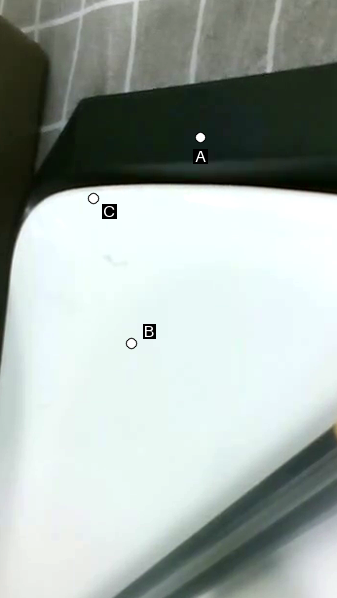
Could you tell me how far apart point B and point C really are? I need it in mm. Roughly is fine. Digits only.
57

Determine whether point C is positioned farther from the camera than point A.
yes

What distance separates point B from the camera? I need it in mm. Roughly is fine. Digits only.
338

